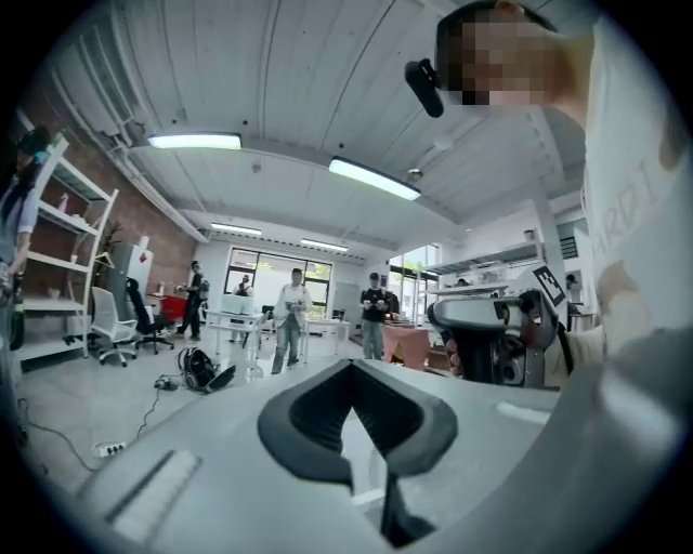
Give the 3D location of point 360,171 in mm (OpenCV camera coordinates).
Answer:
(116, -1186, 1619)

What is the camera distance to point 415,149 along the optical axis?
155.7 centimetres

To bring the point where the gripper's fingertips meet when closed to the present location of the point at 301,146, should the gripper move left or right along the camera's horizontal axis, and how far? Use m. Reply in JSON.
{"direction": "left", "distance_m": 0.598}

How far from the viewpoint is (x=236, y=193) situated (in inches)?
99.60

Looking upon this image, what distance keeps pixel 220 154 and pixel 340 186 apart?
6.124 feet

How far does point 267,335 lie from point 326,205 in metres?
3.740

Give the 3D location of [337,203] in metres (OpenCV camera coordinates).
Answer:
(-0.226, -1.388, 2.873)

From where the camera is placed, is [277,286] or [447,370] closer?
[447,370]

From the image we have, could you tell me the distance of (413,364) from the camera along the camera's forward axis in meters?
1.829

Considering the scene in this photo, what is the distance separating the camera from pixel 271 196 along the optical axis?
269.3cm

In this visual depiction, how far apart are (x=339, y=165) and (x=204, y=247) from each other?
198.44 inches

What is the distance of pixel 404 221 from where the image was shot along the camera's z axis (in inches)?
127.29

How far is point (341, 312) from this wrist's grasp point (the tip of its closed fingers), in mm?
3003

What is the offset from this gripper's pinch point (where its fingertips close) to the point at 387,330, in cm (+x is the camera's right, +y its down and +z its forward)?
(48.3, 62.6, 195.1)

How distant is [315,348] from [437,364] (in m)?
2.639

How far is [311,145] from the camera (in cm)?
163.9

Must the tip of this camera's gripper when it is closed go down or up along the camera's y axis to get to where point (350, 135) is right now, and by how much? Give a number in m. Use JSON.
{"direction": "up", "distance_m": 1.657}

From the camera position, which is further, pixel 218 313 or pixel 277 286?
pixel 277 286

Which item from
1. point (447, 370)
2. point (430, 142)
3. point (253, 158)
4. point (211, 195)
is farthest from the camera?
point (211, 195)

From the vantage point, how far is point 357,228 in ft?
12.497

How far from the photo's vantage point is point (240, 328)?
2140 mm

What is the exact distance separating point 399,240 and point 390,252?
62.9 centimetres

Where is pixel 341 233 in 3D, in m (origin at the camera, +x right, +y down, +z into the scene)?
(-0.191, -1.108, 3.885)

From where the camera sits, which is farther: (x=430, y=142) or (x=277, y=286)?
(x=277, y=286)

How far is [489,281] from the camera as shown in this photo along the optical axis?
1.780 metres

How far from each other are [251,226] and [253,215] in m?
0.939

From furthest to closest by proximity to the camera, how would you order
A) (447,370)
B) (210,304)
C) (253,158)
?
(210,304)
(447,370)
(253,158)
